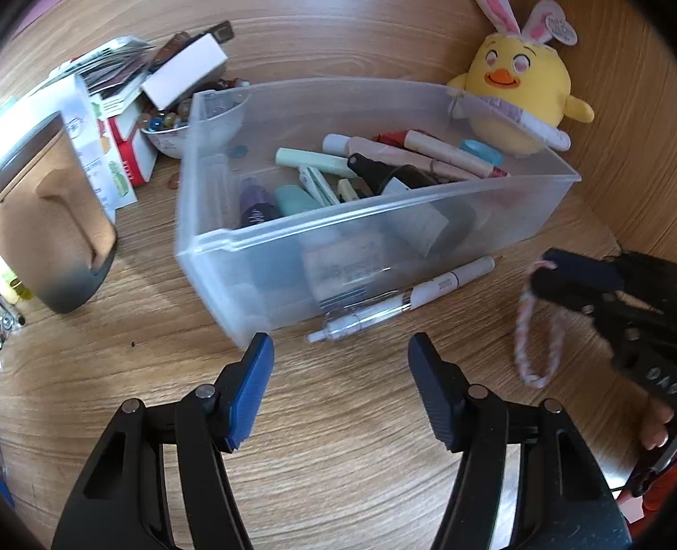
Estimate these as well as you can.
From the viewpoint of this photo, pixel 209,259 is 7.0 cm away.
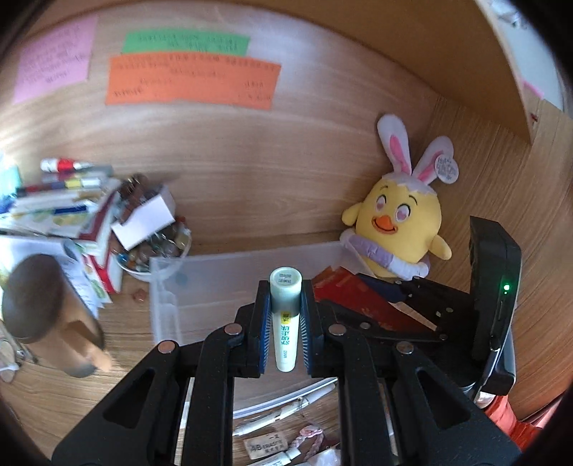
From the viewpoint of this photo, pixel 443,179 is 30.2 cm away.
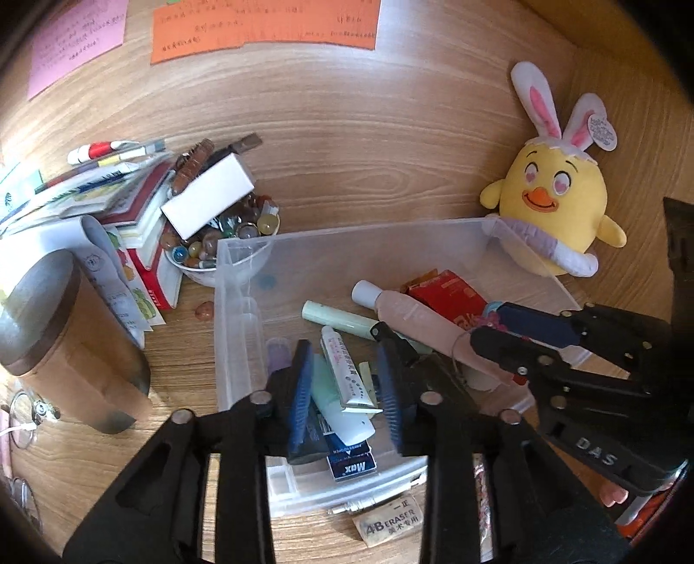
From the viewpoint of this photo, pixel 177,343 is 19.0 cm away.
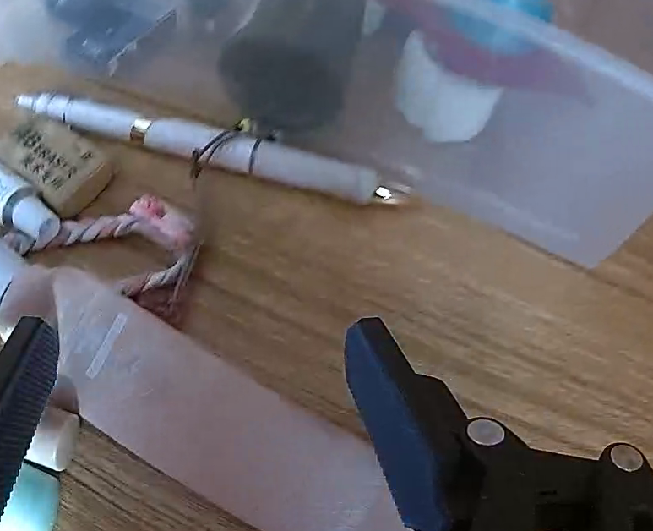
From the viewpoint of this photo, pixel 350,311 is 14.7 cm away.
